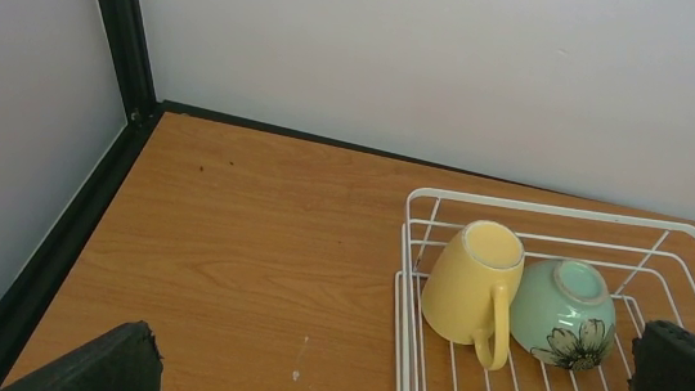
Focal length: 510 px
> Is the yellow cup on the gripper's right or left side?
Right
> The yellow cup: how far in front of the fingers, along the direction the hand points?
About 28.3 centimeters
